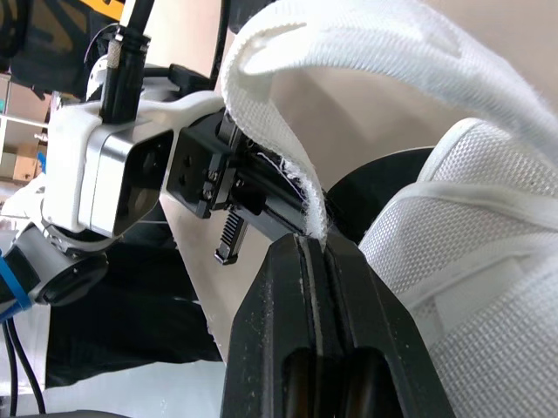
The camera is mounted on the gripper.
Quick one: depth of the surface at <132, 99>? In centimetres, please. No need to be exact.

around 13 cm

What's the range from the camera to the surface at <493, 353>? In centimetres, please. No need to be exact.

around 8 cm

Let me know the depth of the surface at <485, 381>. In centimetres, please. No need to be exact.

around 7 cm

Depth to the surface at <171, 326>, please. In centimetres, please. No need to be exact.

around 81 cm

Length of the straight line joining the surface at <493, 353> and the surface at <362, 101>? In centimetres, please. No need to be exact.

around 13 cm

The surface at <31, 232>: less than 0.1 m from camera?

no

